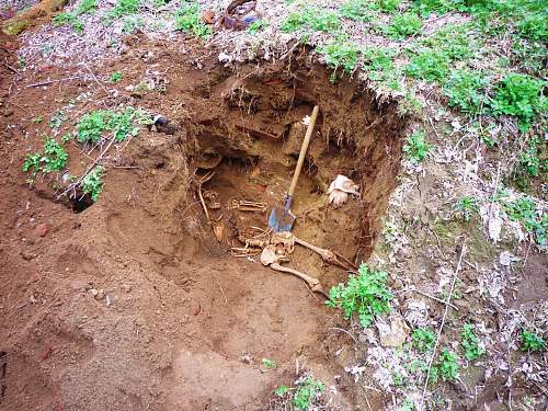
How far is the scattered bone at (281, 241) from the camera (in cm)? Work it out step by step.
Endpoints: (270, 242), (294, 242)
True size ~ 25.1 cm
Apparent size = 294 - 270 = 24 px
Focal length ~ 420 px
Depth = focal length * true size / apparent size = 420 * 25.1 / 24 = 439.2 cm
